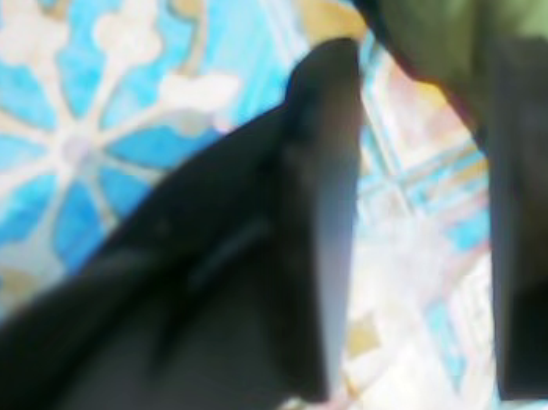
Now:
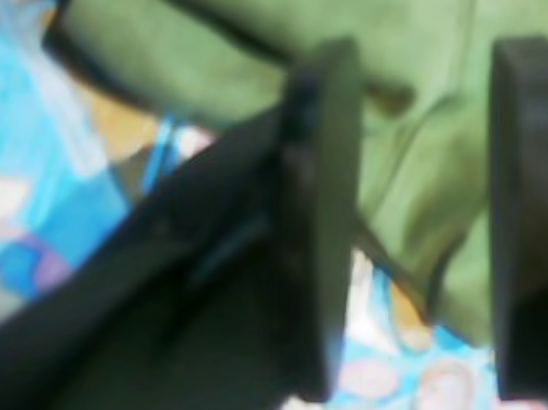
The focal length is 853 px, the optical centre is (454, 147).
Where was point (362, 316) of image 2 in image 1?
hidden
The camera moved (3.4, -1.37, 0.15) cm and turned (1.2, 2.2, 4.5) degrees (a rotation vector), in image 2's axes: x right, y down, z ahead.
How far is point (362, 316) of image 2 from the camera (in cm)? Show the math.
In image 1: hidden, so can't triangulate
Estimated depth ≈ 19.3 cm
